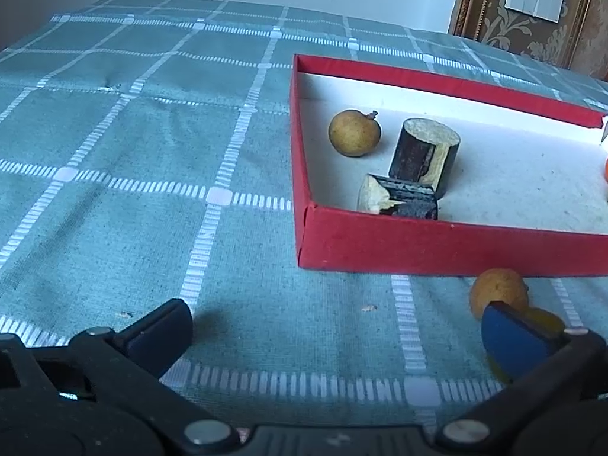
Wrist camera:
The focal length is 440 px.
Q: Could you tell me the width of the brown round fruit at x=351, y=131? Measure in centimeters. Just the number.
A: 3.1
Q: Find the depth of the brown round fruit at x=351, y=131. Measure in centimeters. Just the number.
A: 25.8
